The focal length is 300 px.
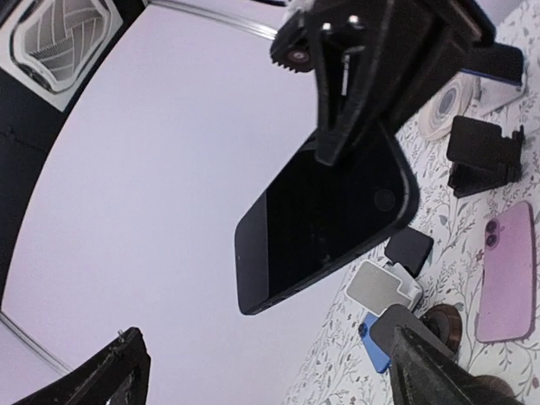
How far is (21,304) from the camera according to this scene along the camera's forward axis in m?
0.687

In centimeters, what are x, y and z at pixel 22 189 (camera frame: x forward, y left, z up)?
(200.8, 223.2, 10.4)

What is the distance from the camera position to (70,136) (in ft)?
2.495

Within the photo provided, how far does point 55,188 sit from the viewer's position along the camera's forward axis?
0.739 metres

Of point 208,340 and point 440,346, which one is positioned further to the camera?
point 208,340

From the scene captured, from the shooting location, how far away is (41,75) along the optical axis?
5.288 ft

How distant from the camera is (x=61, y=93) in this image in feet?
6.275

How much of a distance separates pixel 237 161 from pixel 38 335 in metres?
0.852

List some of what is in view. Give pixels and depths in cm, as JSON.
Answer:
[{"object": "white stand", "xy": [383, 289], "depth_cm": 38.0}, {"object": "black stand", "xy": [483, 155], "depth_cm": 28.4}]

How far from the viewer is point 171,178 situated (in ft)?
2.487

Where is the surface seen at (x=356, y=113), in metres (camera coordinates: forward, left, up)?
(0.108, -0.034, 0.034)

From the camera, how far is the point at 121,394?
0.076 m

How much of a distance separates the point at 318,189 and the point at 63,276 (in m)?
0.882

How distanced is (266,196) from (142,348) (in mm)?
118

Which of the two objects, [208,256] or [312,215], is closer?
[312,215]

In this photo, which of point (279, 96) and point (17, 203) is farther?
point (17, 203)

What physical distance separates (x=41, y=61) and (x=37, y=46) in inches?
5.58

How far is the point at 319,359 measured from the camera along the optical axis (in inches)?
24.21
